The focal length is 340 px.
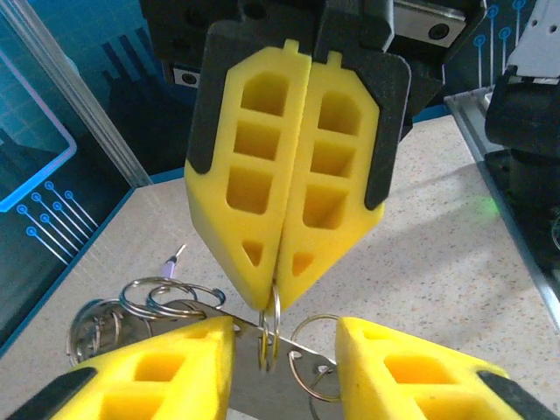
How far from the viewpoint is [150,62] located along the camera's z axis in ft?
2.254

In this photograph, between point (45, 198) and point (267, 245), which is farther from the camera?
point (45, 198)

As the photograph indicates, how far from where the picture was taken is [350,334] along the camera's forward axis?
0.264ft

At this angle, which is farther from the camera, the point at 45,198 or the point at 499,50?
the point at 45,198

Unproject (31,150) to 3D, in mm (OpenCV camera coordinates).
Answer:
(-479, -114, 648)

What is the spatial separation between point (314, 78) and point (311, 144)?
16mm

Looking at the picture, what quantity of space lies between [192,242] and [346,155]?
0.510 m

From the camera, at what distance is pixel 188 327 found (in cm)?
8.3

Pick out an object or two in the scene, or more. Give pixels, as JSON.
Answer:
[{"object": "keyring", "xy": [272, 322]}]

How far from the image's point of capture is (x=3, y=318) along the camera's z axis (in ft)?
1.842

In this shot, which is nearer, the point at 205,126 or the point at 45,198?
the point at 205,126

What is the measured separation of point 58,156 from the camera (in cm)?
69.9

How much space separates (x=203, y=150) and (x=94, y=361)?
50 millimetres

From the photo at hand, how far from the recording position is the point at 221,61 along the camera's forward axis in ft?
0.262

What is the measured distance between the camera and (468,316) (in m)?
0.313

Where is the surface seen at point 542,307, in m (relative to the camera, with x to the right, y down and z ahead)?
(0.231, 0.086, 0.296)

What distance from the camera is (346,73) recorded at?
0.274ft

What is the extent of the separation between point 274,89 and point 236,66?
0.035 ft
